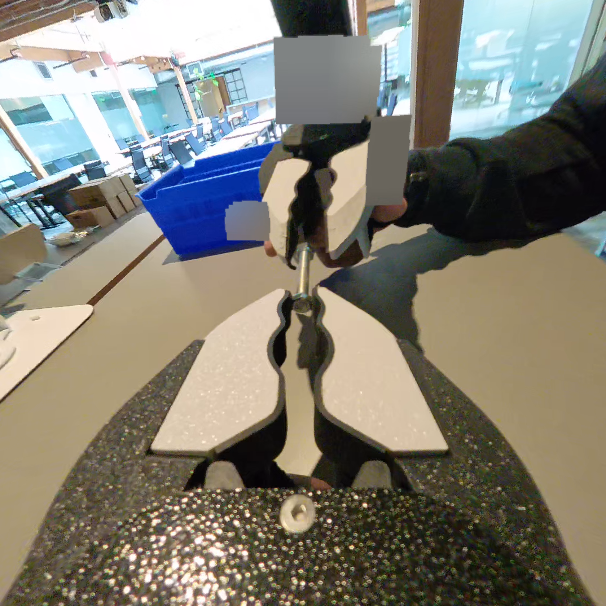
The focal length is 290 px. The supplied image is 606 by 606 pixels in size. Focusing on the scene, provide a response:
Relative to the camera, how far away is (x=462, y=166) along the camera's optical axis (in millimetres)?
304

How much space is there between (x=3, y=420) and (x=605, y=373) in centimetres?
47.0

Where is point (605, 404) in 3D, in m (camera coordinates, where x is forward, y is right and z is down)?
(0.172, 0.180, 0.061)

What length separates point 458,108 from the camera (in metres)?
3.958

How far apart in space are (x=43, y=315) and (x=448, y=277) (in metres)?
0.511

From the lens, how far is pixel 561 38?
2627mm

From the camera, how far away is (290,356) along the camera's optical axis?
0.824 feet

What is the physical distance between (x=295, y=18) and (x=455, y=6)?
167.8 cm

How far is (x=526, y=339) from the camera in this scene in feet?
0.725

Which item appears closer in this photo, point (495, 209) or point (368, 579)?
point (368, 579)

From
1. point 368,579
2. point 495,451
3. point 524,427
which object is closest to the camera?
point 368,579

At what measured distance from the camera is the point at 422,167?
30.1 cm

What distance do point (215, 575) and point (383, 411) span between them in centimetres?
4.7

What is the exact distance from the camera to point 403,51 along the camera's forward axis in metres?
4.498

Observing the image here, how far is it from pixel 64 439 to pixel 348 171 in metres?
0.288

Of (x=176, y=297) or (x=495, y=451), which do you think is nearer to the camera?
(x=495, y=451)

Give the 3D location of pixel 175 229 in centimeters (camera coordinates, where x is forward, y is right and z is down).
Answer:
(44.8, -19.5, -11.0)

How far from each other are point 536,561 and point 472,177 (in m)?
0.337

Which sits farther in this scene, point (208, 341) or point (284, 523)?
point (208, 341)

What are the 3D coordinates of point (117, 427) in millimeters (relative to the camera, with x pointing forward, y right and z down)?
(66, -43, 29)

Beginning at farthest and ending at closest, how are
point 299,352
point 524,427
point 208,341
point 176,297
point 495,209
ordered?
point 176,297 → point 495,209 → point 299,352 → point 524,427 → point 208,341

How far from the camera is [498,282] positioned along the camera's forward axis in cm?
28.0

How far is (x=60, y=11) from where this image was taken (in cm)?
459.9
